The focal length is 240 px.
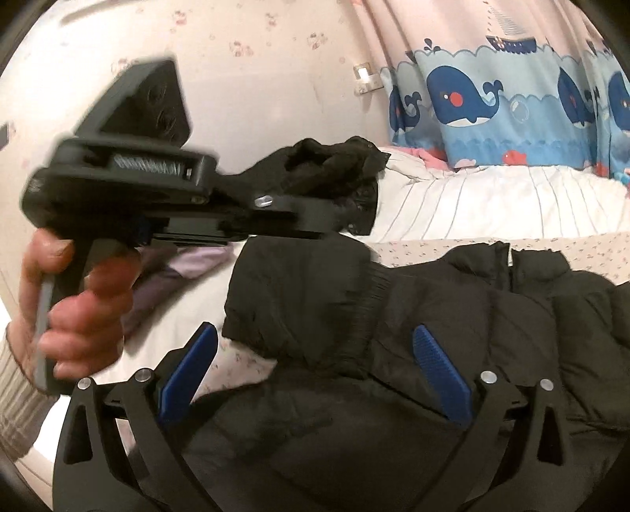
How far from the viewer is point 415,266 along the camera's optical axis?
12.91 inches

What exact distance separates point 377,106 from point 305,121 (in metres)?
0.35

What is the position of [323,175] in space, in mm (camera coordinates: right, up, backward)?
(27, 210, -608)

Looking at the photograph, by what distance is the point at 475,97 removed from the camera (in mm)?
545

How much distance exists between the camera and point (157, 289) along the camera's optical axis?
0.37 metres

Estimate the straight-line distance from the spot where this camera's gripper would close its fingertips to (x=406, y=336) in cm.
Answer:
12.6

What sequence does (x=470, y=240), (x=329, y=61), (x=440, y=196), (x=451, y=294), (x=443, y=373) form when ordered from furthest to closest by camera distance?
(x=329, y=61) → (x=440, y=196) → (x=470, y=240) → (x=451, y=294) → (x=443, y=373)

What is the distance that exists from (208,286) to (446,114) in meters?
0.88

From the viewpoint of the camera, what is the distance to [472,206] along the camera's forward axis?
0.49m

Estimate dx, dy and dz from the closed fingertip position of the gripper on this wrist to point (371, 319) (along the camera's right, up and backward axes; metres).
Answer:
(0.058, -0.028, -0.106)

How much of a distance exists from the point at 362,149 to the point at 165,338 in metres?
0.67

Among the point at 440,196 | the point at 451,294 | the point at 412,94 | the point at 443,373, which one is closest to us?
the point at 443,373

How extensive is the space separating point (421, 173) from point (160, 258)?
0.77 metres

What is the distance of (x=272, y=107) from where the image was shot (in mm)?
898

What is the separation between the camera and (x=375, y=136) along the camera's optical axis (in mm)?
1000

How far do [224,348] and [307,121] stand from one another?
3.521 ft

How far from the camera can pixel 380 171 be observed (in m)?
0.71

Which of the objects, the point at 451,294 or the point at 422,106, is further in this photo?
the point at 422,106

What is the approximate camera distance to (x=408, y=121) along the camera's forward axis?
0.82 meters

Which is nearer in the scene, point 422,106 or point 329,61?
point 422,106

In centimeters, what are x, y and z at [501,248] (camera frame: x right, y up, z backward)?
(26.5, 1.0, -26.6)

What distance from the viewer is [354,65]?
0.85 meters

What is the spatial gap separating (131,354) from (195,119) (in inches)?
30.44

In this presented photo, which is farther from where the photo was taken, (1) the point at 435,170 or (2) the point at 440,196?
(1) the point at 435,170

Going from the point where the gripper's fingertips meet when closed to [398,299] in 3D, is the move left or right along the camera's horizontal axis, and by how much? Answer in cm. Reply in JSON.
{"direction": "right", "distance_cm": 9.1}

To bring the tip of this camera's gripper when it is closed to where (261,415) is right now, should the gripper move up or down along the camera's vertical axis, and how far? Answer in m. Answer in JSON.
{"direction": "down", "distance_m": 0.110}

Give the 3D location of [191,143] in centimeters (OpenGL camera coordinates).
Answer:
(-42.6, 39.5, -70.7)
